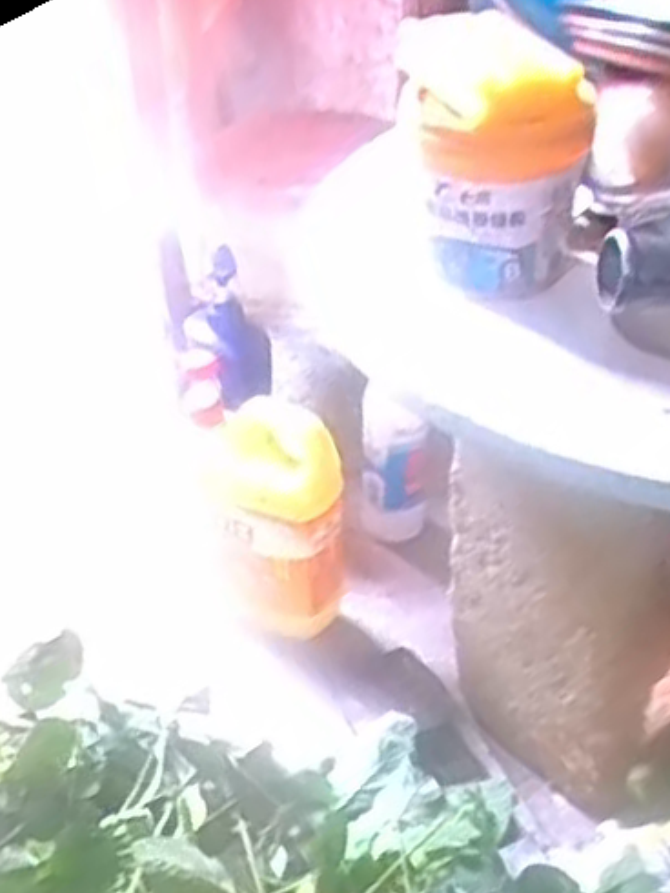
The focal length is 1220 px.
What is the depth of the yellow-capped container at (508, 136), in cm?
79.6
